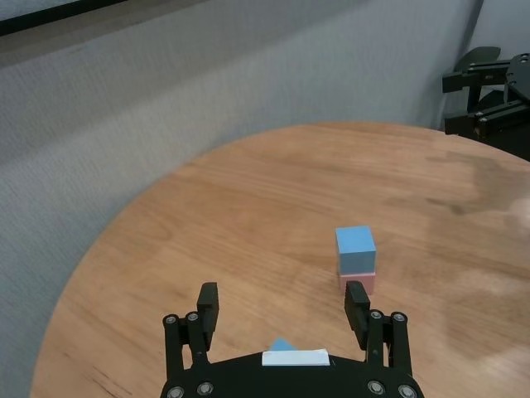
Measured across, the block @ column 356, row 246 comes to 3.2cm.
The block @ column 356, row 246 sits 27.5cm from the camera.
